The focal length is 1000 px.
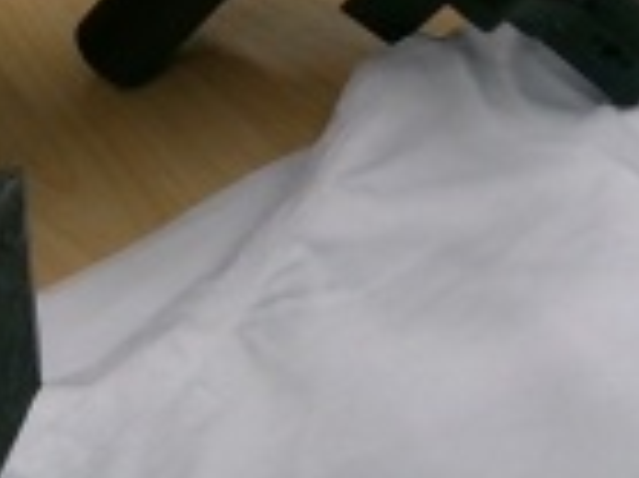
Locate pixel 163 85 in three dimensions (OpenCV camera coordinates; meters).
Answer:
(-0.043, -0.042, 0.268)

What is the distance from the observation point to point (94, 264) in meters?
0.228

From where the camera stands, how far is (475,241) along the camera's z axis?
0.230 meters

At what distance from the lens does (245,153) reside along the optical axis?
25.4cm

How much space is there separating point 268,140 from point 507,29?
67 mm

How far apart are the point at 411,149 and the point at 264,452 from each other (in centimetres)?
7.9

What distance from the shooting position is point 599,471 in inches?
7.84

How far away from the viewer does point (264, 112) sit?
0.263 meters

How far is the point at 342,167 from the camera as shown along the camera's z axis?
0.233 meters

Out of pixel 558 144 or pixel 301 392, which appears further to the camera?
pixel 558 144

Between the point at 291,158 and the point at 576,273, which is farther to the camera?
the point at 291,158

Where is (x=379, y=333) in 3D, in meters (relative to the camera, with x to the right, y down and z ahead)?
(0.013, 0.020, 0.220)

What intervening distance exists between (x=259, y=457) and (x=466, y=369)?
0.047 meters

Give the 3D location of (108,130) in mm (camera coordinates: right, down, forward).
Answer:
(-55, -28, 259)

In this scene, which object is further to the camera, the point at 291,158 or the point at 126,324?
the point at 291,158

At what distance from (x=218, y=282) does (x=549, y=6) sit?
3.85 inches

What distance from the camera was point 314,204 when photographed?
234mm

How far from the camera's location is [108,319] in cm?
21.9

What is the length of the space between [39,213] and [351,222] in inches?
3.01

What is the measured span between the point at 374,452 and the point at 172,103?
111 millimetres

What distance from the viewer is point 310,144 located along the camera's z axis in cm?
25.7
